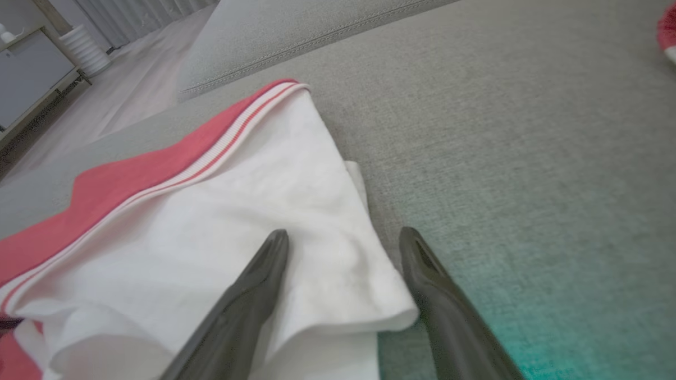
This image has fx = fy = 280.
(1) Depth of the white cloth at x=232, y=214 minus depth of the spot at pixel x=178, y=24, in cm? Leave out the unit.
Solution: -266.6
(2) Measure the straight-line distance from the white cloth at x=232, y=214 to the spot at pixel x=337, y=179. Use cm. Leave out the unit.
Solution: 4.6
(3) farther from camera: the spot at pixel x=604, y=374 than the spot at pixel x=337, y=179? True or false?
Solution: False
